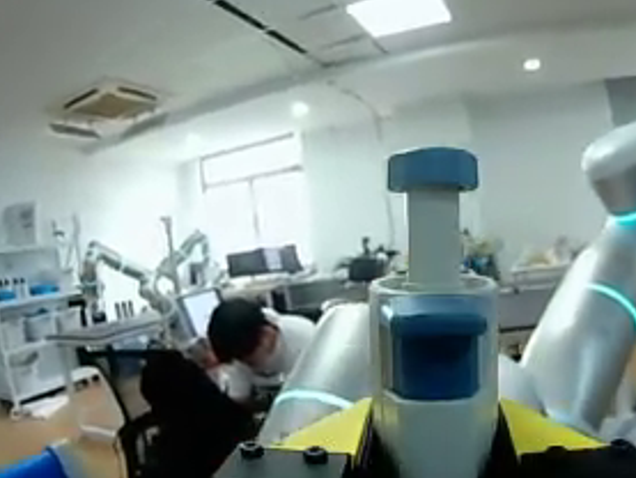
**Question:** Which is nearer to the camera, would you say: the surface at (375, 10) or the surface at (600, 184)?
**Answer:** surface at (600, 184)

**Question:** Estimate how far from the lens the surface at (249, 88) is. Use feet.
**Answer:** 14.0

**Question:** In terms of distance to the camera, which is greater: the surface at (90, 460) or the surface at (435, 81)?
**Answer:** surface at (435, 81)

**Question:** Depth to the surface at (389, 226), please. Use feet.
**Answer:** 17.9

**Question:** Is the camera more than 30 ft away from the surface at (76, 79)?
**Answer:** No

